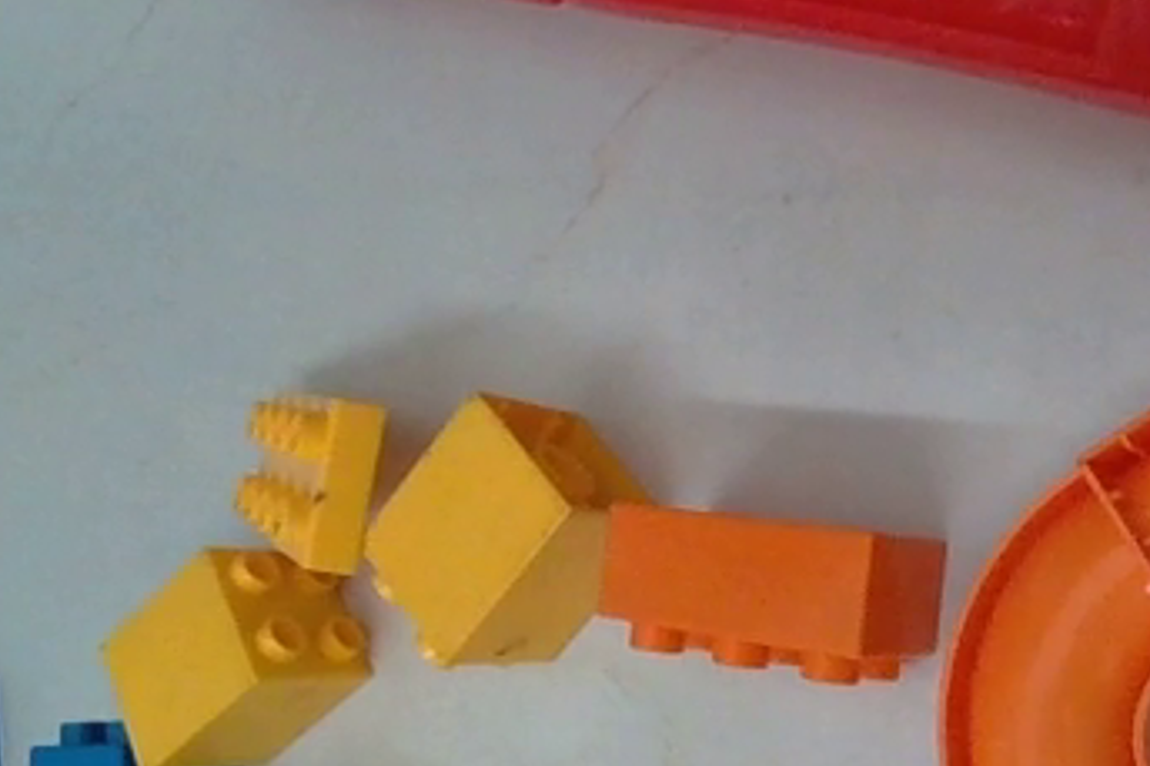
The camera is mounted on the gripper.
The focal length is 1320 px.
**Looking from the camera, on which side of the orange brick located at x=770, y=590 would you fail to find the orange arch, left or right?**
left

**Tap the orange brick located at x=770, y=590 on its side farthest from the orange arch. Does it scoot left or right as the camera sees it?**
right

